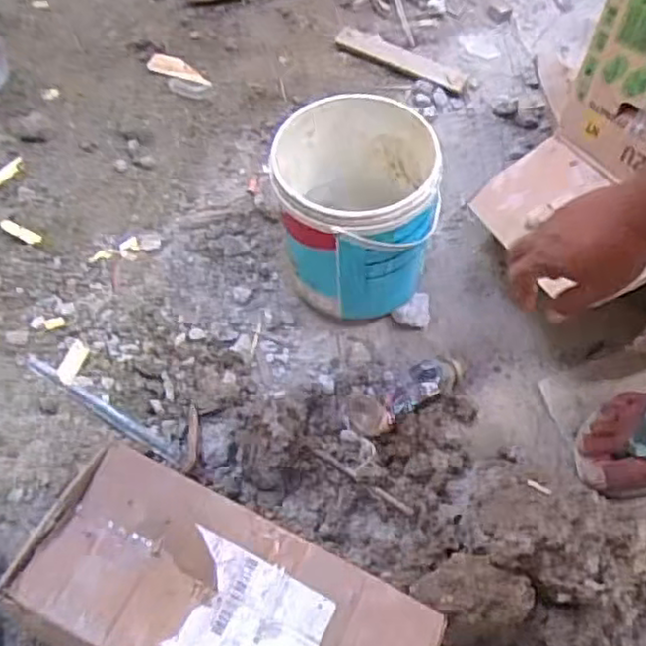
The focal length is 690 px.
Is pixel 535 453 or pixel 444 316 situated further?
pixel 444 316

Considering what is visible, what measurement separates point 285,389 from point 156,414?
0.483ft

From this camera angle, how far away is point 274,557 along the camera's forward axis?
0.571 meters

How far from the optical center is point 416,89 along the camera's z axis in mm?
1026

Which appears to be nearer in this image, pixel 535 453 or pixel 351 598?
pixel 351 598

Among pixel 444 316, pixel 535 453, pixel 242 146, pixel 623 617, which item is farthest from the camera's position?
pixel 242 146

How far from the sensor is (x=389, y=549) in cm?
72.6

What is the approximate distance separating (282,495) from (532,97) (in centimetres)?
68.8

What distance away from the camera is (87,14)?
1.089 metres

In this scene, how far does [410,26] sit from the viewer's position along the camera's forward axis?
3.572 ft

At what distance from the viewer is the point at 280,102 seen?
3.303ft

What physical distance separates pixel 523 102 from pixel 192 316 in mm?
577

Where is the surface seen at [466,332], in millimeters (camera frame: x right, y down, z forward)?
(175, 12, 848)

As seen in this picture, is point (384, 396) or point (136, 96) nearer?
point (384, 396)

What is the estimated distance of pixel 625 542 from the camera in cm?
64.4

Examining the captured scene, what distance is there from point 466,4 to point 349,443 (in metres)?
0.757

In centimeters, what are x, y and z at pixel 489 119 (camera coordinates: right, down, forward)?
(24.4, -29.7, 101.0)

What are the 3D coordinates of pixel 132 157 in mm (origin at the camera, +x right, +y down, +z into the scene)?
(-261, -227, 951)

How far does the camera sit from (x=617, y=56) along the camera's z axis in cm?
75.3

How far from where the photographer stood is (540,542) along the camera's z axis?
0.633 m

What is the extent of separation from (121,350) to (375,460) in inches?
12.57

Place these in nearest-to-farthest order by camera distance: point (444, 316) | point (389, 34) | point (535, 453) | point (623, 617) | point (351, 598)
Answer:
point (351, 598) < point (623, 617) < point (535, 453) < point (444, 316) < point (389, 34)

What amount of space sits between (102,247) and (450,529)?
0.545 m
